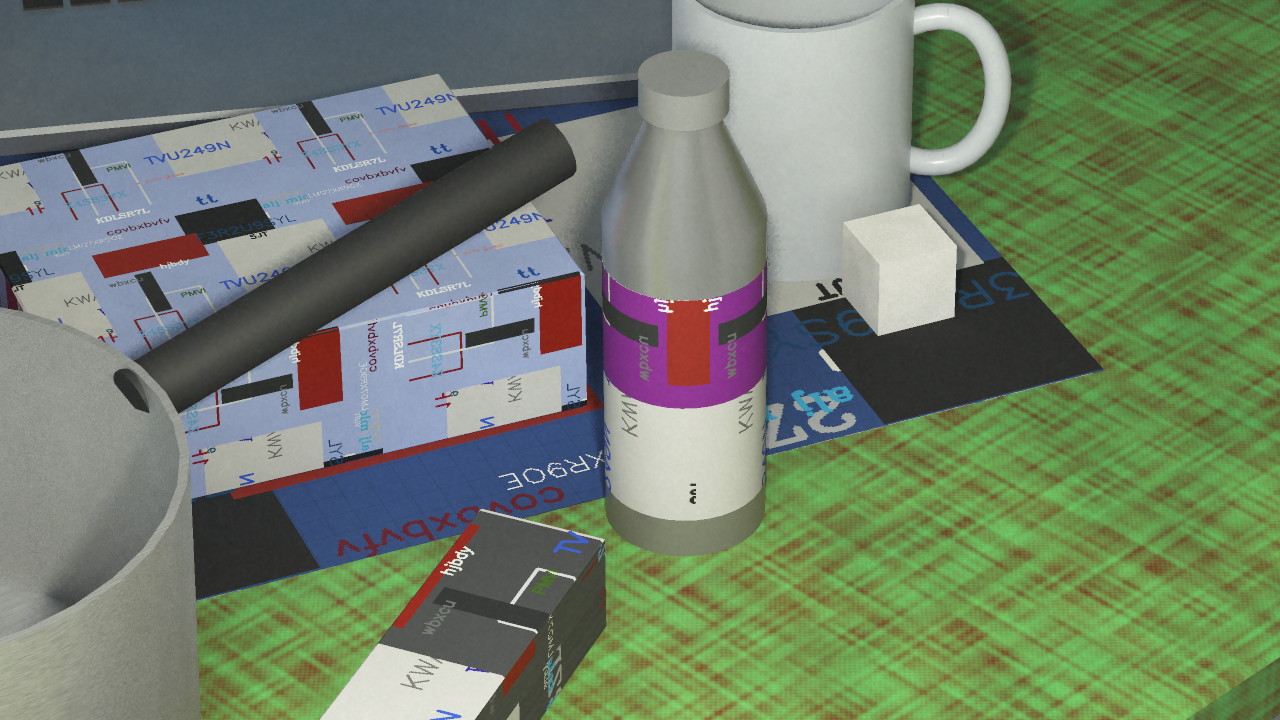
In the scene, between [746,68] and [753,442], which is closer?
[753,442]

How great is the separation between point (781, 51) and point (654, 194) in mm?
172

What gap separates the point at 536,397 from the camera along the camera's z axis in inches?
66.96

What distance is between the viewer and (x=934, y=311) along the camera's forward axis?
175.3 centimetres

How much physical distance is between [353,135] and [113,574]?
23.8 centimetres

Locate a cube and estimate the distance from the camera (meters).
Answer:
[899, 269], 1.735 meters

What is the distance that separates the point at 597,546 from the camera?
158.0 centimetres

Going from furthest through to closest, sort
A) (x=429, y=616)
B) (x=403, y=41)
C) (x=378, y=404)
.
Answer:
(x=403, y=41)
(x=378, y=404)
(x=429, y=616)

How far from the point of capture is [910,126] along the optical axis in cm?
178.3

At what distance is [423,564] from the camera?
163.5cm

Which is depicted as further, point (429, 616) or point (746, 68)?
point (746, 68)

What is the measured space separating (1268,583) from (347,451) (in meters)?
0.32

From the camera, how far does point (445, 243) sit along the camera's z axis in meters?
1.57

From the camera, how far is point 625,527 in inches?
64.66

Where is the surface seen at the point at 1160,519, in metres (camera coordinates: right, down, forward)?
(0.180, 0.055, 1.653)

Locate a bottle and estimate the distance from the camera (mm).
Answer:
(684, 320), 1583 mm

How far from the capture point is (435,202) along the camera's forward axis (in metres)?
1.57

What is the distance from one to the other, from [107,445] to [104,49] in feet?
1.22

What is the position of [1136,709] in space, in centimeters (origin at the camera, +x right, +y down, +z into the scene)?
(16.3, 11.4, 156.6)
